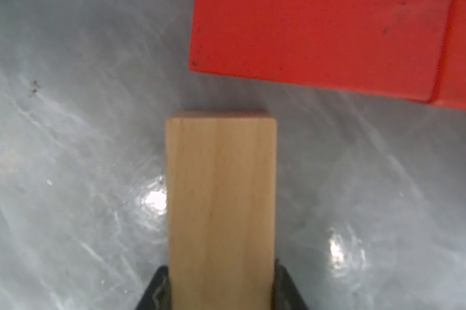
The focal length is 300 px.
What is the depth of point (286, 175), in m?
0.092
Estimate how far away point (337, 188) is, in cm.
9.1
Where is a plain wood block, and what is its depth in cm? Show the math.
Position in the image: (221, 147)
Endpoints: (169, 249), (274, 249)
Span in pixels = 274 − 169 = 105 px
Actual span ≈ 2.7 cm
Depth = focal length × actual span ÷ span in pixels = 300 × 2.7 ÷ 105 = 7.7 cm
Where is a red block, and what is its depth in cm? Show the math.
Position in the image: (328, 21)
Endpoints: (194, 8), (443, 34)
Span in pixels = √((443 − 194)² + (34 − 8)²) = 250 px
Actual span ≈ 5.9 cm
Depth = focal length × actual span ÷ span in pixels = 300 × 5.9 ÷ 250 = 7.1 cm
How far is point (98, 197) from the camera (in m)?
0.098
